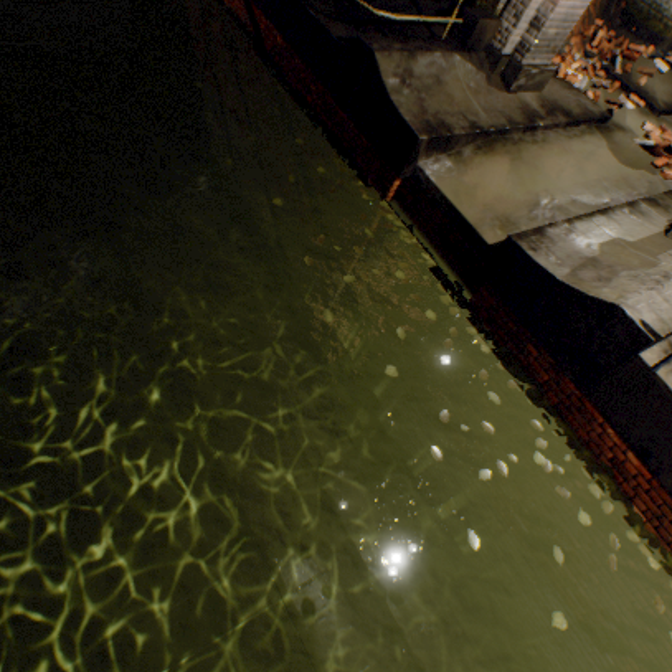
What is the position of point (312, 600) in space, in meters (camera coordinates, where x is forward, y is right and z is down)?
(7.82, -0.34, 3.66)

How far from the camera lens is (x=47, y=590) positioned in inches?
279

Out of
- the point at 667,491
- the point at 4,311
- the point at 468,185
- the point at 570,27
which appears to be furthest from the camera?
the point at 4,311

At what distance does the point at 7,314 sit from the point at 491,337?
789 centimetres

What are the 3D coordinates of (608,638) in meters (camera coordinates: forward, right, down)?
(6.36, 3.02, 3.32)

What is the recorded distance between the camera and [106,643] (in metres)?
6.92

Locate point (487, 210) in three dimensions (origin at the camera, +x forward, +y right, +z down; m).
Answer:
(6.42, 1.85, -1.57)

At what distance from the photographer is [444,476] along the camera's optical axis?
25.9 ft

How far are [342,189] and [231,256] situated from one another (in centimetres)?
334

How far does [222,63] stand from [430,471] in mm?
8306

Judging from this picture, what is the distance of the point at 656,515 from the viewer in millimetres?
5414

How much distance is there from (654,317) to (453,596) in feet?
16.4

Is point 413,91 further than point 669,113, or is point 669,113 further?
point 669,113

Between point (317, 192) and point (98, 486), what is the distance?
18.4 feet

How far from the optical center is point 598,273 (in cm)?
555

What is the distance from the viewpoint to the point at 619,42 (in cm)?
1039

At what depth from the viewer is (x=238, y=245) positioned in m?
10.4

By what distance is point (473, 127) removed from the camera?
22.3 ft

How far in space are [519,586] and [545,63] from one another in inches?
290

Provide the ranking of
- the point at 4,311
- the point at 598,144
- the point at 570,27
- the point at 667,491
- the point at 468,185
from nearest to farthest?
1. the point at 667,491
2. the point at 468,185
3. the point at 570,27
4. the point at 598,144
5. the point at 4,311

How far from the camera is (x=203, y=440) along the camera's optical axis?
8664mm

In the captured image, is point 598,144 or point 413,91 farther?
point 598,144

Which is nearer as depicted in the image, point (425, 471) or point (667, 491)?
point (667, 491)
